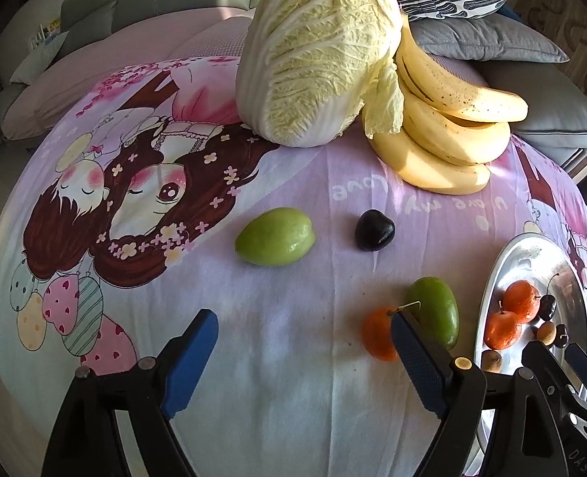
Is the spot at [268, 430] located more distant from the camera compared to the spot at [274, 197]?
no

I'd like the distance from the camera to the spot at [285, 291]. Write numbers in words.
seventeen centimetres

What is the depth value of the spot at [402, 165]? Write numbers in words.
twenty centimetres

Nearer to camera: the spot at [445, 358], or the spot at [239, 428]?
the spot at [445, 358]

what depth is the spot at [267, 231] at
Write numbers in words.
sixteen centimetres

